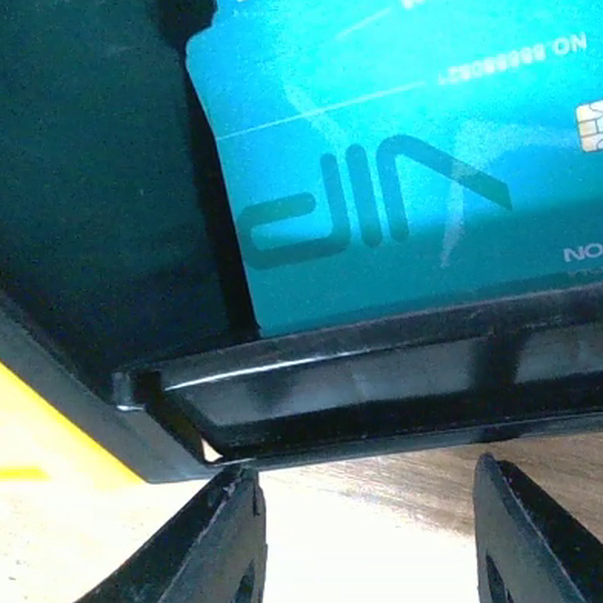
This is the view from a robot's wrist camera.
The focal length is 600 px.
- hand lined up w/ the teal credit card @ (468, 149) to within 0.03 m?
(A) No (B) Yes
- (A) No
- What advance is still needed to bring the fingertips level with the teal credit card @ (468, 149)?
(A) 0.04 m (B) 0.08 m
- (A) 0.04 m
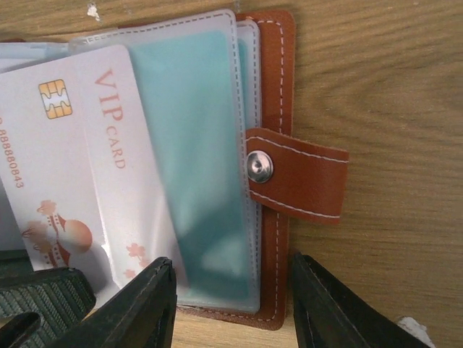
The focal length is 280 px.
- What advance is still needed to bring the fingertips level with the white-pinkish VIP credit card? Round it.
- 0.02 m
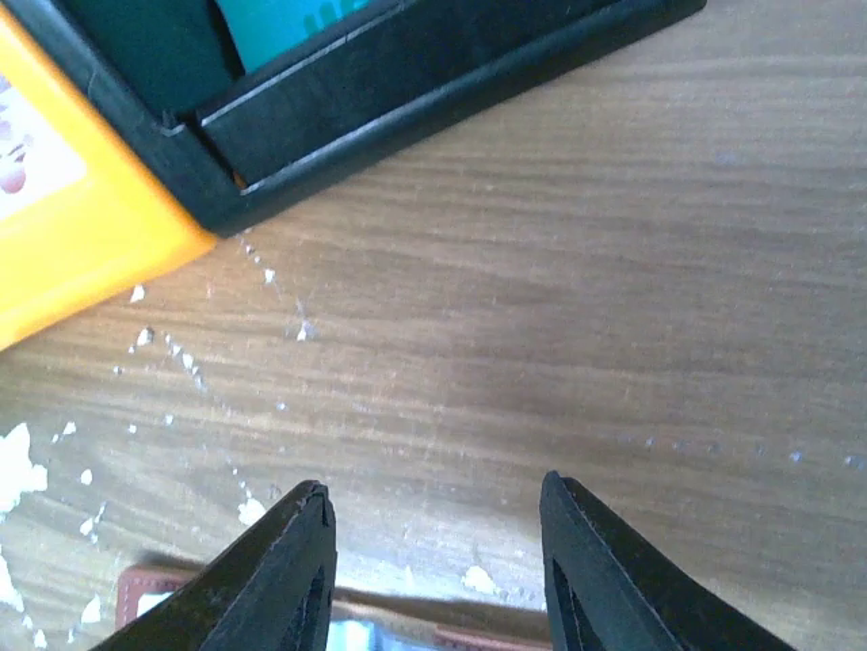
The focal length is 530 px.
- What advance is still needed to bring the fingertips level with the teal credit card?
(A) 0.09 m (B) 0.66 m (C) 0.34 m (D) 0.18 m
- (A) 0.09 m
